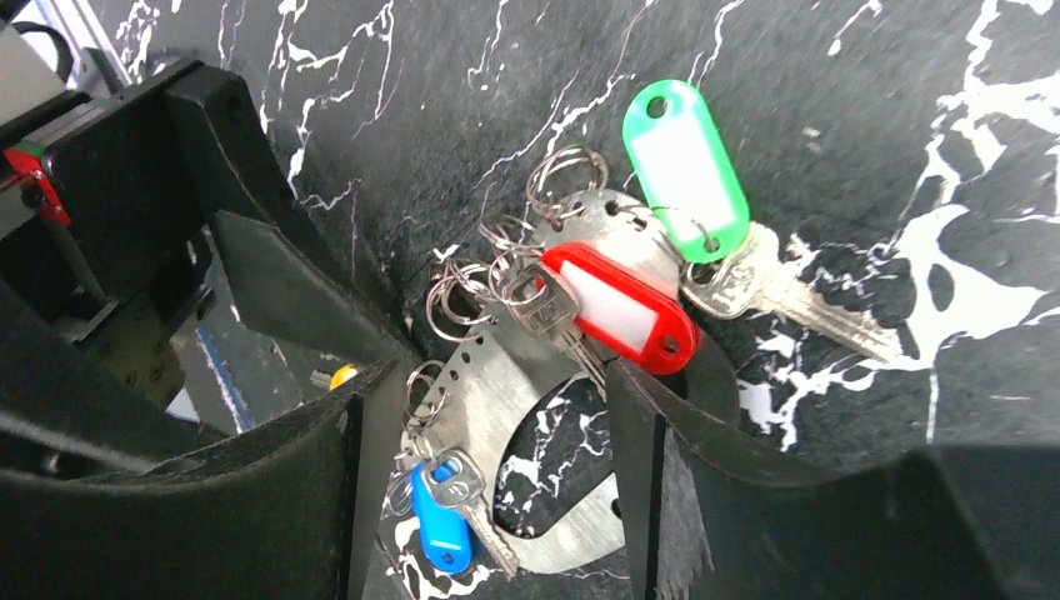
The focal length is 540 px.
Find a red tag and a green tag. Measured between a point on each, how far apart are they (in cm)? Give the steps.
Red tag: pixel (638, 321), depth ≈ 14.4 cm
Green tag: pixel (675, 149), depth ≈ 13.6 cm
Difference in the image plane ≈ 4.4 cm
Depth difference = 14.4 − 13.6 = 0.8 cm
Distance = √(difference in the image plane² + depth difference²) = √(4.4² + 0.8²) = 4.5 cm
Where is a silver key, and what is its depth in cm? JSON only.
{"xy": [756, 284], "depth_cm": 13.4}
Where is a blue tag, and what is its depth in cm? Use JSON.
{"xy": [443, 525], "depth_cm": 21.1}
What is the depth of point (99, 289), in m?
0.150
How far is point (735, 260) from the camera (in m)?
0.135
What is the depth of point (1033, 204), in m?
0.102
